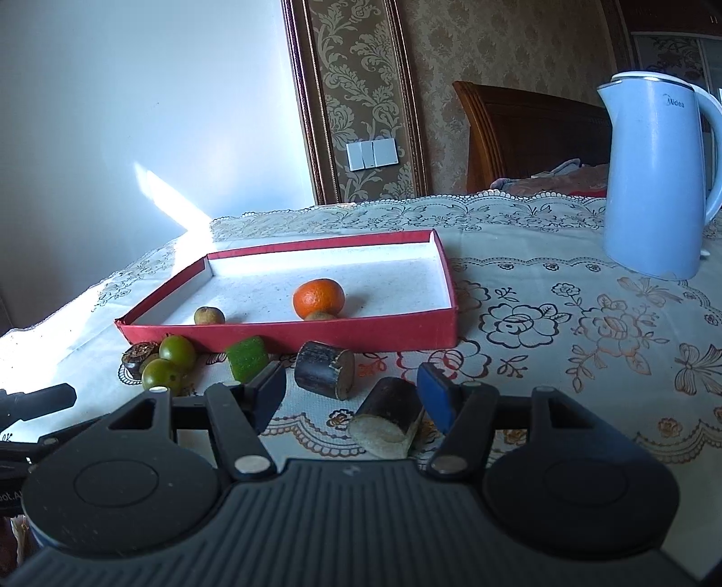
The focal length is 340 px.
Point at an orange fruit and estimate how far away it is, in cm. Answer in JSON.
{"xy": [319, 294], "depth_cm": 27.2}
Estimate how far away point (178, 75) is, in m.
0.771
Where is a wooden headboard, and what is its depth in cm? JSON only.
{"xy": [522, 133], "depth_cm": 118.2}
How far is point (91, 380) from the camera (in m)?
0.251
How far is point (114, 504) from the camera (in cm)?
3.7
